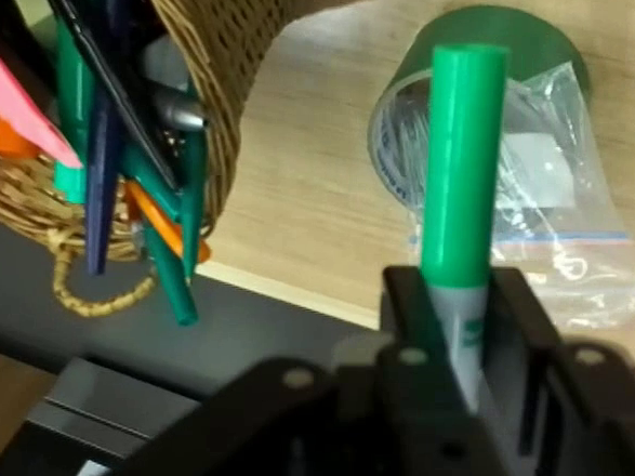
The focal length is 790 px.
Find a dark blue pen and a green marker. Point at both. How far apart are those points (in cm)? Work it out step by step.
Dark blue pen: at (100, 221), depth ≈ 27.3 cm
Green marker: at (470, 66), depth ≈ 14.6 cm
Difference across the image ≈ 10.6 cm
Depth difference = 27.3 - 14.6 = 12.7 cm
Distance = √(difference across the image² + depth difference²) = √(10.6² + 12.7²) = 16.5 cm
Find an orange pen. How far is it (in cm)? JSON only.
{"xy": [137, 196], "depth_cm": 28.6}
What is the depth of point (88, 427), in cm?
254.0
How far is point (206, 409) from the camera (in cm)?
11.1
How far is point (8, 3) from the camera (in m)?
0.266
